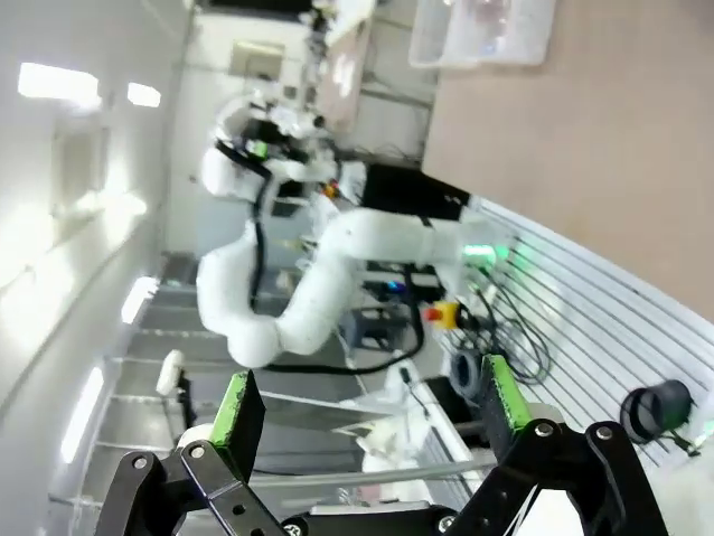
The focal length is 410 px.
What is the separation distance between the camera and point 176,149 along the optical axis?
185.86 inches

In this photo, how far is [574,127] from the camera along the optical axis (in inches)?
21.51

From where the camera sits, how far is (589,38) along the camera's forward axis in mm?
493

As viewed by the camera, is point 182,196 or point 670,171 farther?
point 182,196

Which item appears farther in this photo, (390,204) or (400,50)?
(400,50)

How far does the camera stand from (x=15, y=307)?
198.4 cm

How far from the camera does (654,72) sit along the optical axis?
1.266ft

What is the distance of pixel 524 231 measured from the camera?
86.3cm

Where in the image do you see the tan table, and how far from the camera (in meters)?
(592,147), 0.510 meters

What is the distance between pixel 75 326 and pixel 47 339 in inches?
18.05

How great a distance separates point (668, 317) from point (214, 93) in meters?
5.132

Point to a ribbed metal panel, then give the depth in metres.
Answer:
(603, 325), 0.630 metres

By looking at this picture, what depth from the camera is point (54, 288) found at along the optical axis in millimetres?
2489

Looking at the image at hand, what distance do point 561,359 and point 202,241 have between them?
16.933 feet

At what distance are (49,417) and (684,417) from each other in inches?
138.45

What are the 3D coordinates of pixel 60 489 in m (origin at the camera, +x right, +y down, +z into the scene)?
(-2.343, 1.732, 2.232)

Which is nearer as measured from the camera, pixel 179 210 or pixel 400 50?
pixel 400 50

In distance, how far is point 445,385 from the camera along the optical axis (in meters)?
1.042

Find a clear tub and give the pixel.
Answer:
(480, 31)

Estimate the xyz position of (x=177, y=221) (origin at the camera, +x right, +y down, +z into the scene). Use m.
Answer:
(-2.417, -0.641, 5.095)
